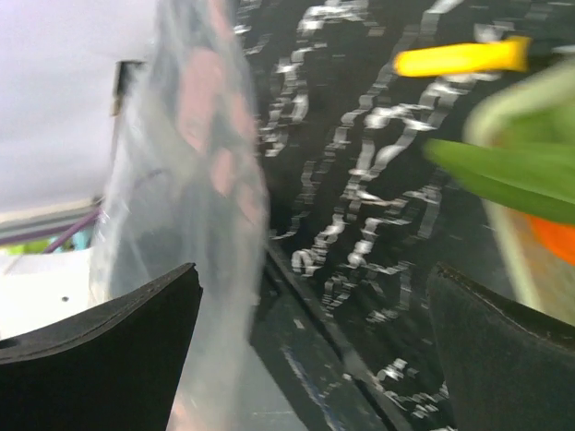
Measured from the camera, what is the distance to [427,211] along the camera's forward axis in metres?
0.296

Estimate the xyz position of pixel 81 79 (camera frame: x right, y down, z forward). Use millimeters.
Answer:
(-295, -195, 596)

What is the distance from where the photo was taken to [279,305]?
460 mm

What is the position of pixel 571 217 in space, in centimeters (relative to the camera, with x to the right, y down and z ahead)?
(9.4, 0.1, 12.5)

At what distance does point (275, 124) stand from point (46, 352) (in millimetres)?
350

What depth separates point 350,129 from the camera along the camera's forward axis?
0.334m

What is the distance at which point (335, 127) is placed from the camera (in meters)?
0.346

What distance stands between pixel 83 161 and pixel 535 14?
0.694 metres

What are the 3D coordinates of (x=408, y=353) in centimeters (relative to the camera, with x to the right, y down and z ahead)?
(10.5, 11.9, 33.8)

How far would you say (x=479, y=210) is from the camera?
266 millimetres

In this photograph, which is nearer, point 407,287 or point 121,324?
point 121,324

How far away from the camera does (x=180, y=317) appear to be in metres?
0.127

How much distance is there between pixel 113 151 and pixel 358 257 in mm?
548

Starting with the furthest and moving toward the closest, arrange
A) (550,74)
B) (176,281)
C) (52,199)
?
(52,199) → (550,74) → (176,281)

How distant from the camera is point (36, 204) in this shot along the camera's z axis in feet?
2.344

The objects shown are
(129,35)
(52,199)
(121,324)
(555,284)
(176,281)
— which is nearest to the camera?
(121,324)

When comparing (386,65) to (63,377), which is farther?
(386,65)

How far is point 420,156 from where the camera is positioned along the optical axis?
29.2cm

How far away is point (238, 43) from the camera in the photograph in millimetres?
415

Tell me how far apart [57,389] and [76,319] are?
26 millimetres

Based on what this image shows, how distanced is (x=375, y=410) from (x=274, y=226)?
21.1 cm

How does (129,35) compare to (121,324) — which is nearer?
(121,324)

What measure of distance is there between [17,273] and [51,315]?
0.048 meters
